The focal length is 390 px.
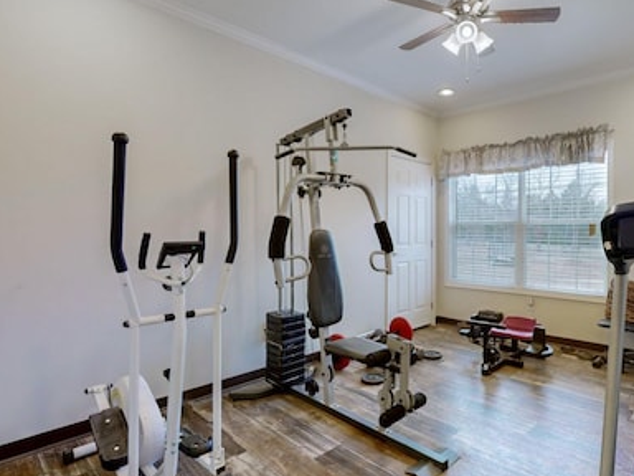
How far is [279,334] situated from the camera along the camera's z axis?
10.1ft

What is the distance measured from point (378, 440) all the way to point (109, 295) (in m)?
1.90

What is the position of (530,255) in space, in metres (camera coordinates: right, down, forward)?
(2.44, 0.20, 4.09)

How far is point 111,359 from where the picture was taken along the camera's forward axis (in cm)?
280

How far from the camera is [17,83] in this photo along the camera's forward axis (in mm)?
2508

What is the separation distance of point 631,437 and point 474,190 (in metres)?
3.13

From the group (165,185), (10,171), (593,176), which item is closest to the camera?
(10,171)

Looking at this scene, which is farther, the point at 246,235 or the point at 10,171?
the point at 246,235

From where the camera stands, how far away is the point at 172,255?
6.47 ft

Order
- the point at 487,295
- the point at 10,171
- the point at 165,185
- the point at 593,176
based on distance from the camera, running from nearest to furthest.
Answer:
the point at 10,171 → the point at 165,185 → the point at 593,176 → the point at 487,295

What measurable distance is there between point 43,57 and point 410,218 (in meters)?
3.50

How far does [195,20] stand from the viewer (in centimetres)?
307

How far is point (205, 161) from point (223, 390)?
175cm

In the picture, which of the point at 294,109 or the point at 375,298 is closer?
the point at 294,109

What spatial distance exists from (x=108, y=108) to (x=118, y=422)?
1846mm

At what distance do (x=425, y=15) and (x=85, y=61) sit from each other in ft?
7.30

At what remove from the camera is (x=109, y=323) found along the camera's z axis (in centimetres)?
279

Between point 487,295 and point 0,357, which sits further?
point 487,295

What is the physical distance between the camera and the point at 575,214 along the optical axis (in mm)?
3693

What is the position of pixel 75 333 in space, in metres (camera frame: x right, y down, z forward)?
(-1.38, 0.56, 2.68)

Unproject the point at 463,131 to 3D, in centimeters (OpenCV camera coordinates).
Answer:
(188, -136, 471)

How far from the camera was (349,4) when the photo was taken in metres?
2.72

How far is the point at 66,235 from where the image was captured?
8.70 feet
